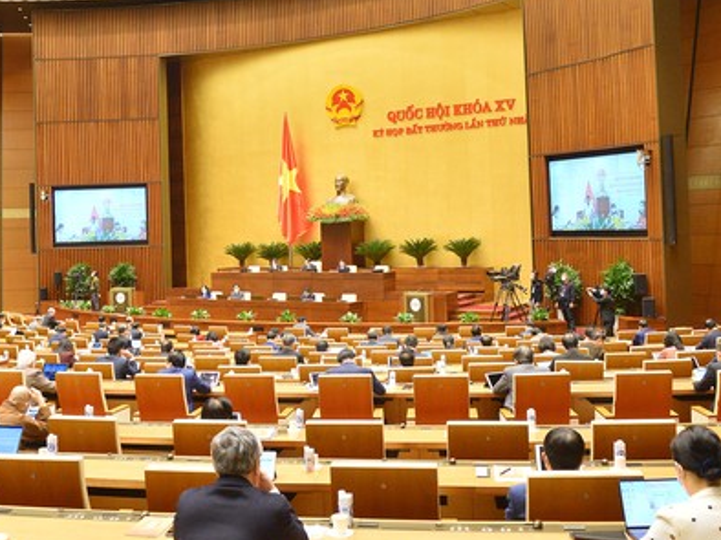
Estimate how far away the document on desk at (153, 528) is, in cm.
384.4
